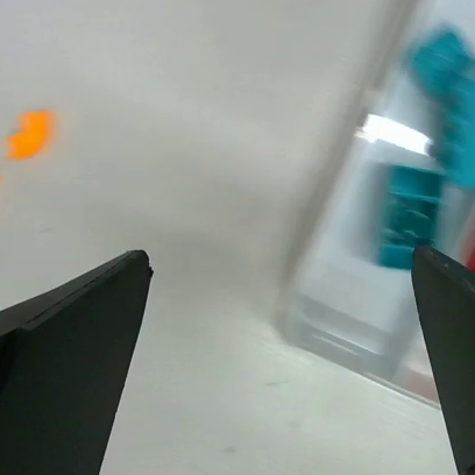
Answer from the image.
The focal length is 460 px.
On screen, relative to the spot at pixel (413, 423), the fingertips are higher.
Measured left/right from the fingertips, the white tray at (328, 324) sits 1 in to the right.
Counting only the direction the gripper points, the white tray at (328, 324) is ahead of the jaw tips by 2 in.
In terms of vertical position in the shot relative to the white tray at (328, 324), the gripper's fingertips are further up.
